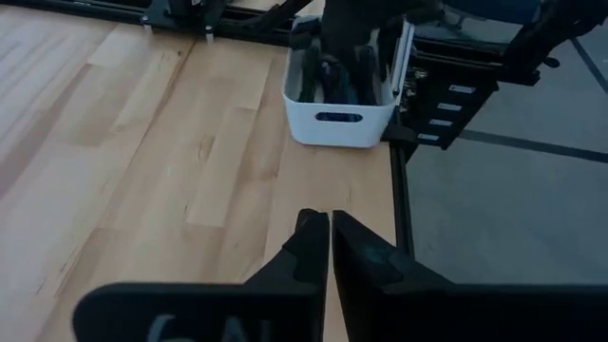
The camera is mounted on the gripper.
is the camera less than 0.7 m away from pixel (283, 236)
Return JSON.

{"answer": true}

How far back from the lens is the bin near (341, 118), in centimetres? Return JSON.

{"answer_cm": 38.9}

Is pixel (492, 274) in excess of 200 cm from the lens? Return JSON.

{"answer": false}

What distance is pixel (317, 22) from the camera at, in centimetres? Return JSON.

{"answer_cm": 41.0}

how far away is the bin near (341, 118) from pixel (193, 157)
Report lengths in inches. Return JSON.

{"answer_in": 7.8}

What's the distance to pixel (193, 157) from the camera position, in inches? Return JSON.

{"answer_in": 15.7}

